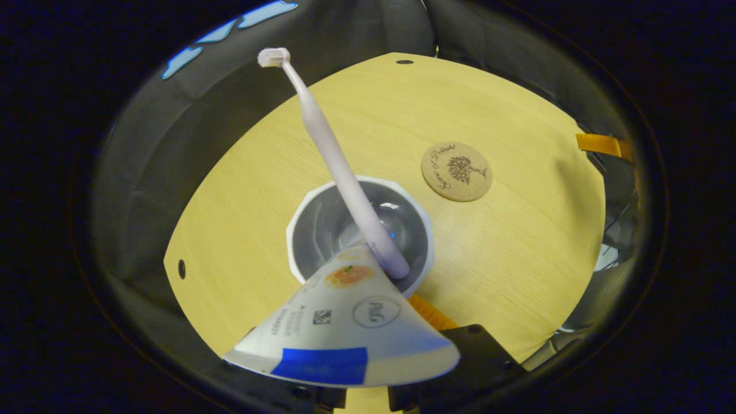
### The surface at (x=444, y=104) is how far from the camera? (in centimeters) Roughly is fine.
33 cm.

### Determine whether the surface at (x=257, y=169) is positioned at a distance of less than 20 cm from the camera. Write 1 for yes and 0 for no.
0

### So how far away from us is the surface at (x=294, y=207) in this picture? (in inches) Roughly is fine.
12 in.

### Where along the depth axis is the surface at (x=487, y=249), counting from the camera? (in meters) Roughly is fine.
0.21 m.

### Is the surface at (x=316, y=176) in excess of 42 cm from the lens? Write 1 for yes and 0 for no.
0

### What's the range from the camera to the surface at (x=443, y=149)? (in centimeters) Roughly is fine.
28 cm.

